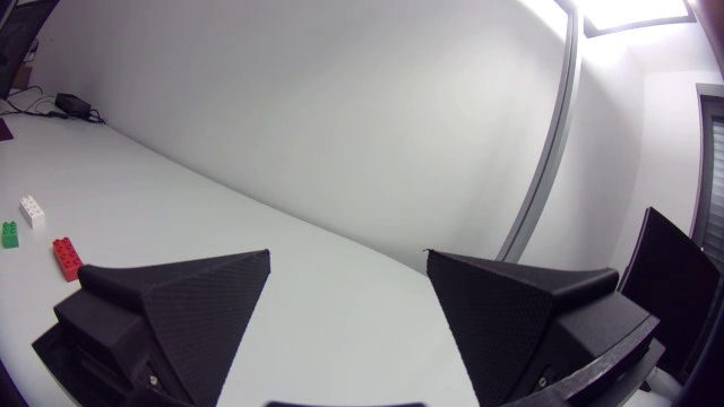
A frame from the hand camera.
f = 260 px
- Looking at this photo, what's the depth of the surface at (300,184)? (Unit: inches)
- About 30.9 inches
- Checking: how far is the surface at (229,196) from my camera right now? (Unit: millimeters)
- About 694 millimeters
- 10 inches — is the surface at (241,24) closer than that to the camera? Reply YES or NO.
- NO
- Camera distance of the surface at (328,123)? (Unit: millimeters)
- About 757 millimeters
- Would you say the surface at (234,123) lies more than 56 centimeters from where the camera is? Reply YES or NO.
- YES
